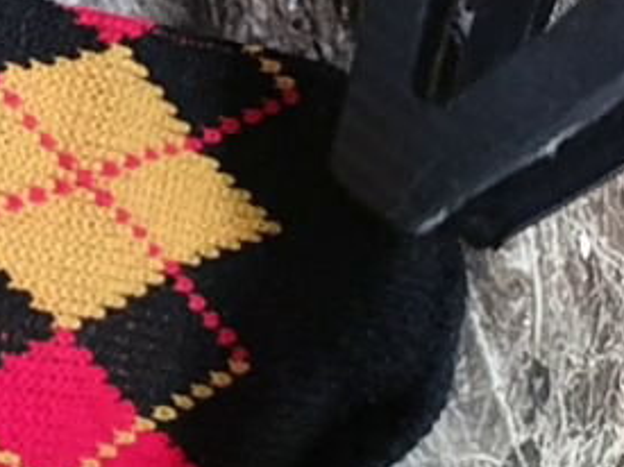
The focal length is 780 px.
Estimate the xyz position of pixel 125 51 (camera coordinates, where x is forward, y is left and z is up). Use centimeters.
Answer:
(9.7, 2.4, 2.3)

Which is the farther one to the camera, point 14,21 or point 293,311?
point 293,311

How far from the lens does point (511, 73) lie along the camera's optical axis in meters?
0.087

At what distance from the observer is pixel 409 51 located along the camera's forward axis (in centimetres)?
9.5

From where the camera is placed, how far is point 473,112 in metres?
0.090

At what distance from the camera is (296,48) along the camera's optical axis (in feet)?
0.395

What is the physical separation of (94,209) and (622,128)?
8.0 centimetres

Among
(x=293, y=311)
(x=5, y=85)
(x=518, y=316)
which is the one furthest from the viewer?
(x=518, y=316)

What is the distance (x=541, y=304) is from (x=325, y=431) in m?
0.062

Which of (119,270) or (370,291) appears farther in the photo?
(370,291)

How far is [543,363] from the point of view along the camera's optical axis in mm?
154

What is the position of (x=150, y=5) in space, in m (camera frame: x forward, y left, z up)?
(0.106, 0.023, 0.032)

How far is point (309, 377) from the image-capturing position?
112mm

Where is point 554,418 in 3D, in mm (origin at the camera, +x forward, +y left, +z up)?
(156, -50, -40)

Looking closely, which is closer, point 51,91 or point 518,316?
point 51,91

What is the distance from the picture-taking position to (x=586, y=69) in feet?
0.268

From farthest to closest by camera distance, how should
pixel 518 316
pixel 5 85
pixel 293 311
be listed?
pixel 518 316, pixel 293 311, pixel 5 85

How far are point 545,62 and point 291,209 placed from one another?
0.044 metres

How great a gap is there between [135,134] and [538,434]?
10.3 centimetres

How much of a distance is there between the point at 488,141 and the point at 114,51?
0.160 ft

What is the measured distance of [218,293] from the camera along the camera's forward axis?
0.343 feet

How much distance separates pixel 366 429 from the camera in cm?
11.8
